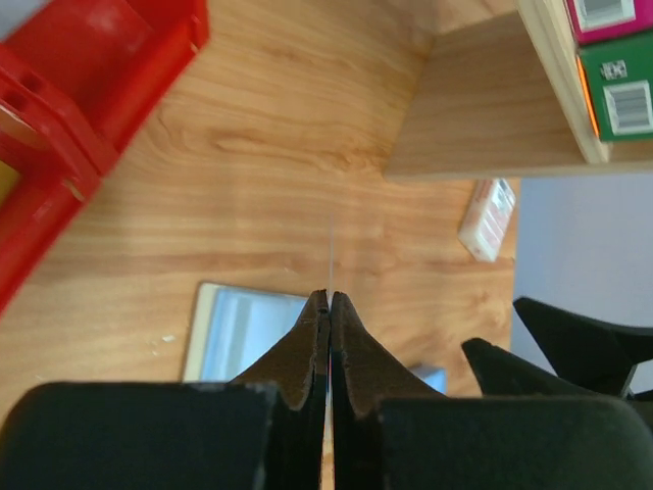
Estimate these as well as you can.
What depth does the camera see the surface at (526, 388) at? No need to be exact. Use a full sentence.
The surface at (526, 388) sits 0.26 m from the camera.
What depth does the camera see the surface at (59, 309) at? No need to be exact. Use a full sentence.
Measured from the camera, the surface at (59, 309) is 0.27 m away.
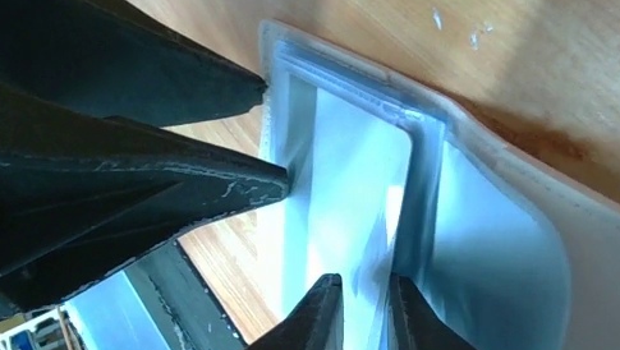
What depth does the camera see the surface at (418, 31) at? No need to be exact. Use a full sentence.
The surface at (418, 31) sits 0.13 m from the camera.
What depth does the camera see the surface at (386, 276) at? No need to be exact. Use a full sentence.
Measured from the camera, the surface at (386, 276) is 0.14 m away.
